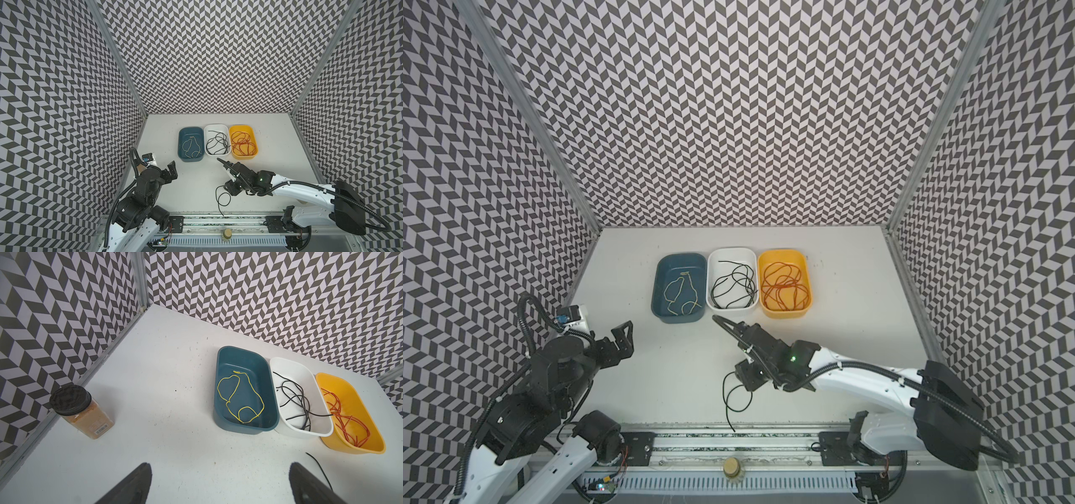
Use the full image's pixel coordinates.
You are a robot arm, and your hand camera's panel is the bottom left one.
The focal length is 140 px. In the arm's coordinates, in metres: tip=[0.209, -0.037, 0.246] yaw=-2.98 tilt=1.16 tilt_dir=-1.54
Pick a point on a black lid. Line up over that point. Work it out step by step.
Black lid: pixel (70, 399)
Spot straight below the gripper: (180, 496)
Gap right in the picture ~ -0.189 m
Gap up in the picture ~ 0.106 m
Picture right, in the arm's axes = (cos(yaw), sin(yaw)) = (cos(-2.98), sin(-2.98)) = (-0.987, -0.161)
Picture up, in the arm's axes = (-sin(yaw), cos(yaw)) = (0.161, -0.987)
Move = gap right * picture right + gap up * picture up = -0.189 * (-0.987, -0.161) + 0.106 * (0.161, -0.987) = (0.204, -0.074) m
Goal = tip + move = (0.209, -0.037) + (0.204, -0.074) = (0.413, -0.111) m
Distance to move = sqrt(0.204**2 + (-0.074)**2) = 0.217 m
Lined up before the move (within 0.02 m)? 0.217 >= 0.02, so no
